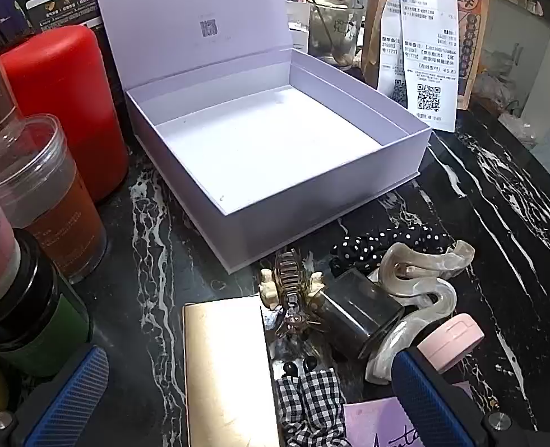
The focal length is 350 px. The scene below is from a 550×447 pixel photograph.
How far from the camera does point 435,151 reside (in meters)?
0.36

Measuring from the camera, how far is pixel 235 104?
1.307 ft

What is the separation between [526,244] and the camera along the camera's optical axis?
27.9cm

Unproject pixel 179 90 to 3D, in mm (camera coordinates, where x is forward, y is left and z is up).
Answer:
(354, 104, 151)

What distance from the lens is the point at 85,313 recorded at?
0.20 m

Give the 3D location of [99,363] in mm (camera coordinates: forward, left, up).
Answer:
(95, 57, -45)

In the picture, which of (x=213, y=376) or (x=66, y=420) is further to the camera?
(x=213, y=376)

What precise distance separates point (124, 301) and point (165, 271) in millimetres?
38

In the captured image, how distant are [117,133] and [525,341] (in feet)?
1.27

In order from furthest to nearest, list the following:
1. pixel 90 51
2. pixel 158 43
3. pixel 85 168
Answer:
pixel 158 43 → pixel 85 168 → pixel 90 51

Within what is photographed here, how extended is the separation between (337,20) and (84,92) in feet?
1.41

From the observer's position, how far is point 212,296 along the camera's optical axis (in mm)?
231

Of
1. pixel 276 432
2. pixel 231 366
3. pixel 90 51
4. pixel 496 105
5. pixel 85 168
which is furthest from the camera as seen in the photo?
pixel 496 105

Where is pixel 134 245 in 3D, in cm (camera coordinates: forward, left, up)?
(25.7, 11.1, -1.7)

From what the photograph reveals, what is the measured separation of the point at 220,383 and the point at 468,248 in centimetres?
19.6

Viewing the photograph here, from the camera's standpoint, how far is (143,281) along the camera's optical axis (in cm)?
23.6

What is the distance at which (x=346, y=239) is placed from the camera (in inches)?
9.57

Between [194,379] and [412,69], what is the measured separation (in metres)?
0.40

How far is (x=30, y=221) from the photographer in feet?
0.56

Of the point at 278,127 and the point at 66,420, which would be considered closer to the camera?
the point at 66,420

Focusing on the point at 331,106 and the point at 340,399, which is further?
the point at 331,106

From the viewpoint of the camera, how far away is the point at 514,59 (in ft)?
5.37

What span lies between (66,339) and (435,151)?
400mm
